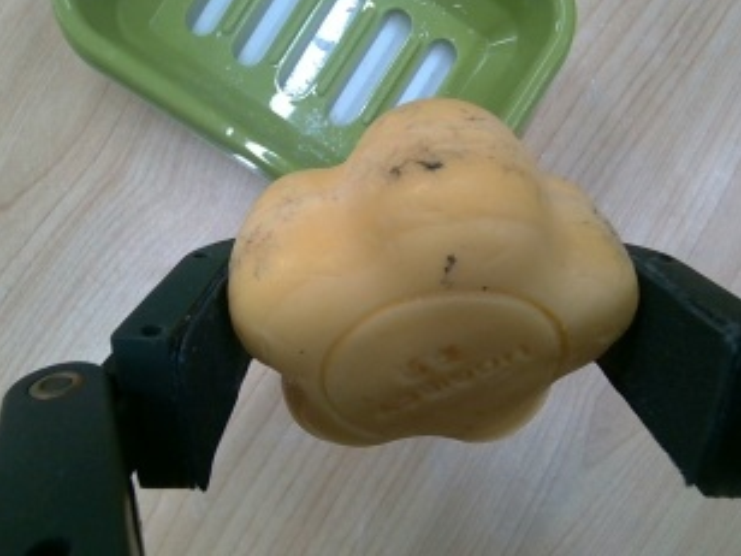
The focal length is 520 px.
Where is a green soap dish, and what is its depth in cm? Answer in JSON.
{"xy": [275, 58], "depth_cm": 16.4}
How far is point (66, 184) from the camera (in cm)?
17.1
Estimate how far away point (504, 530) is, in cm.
18.7
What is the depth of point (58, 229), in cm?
17.1
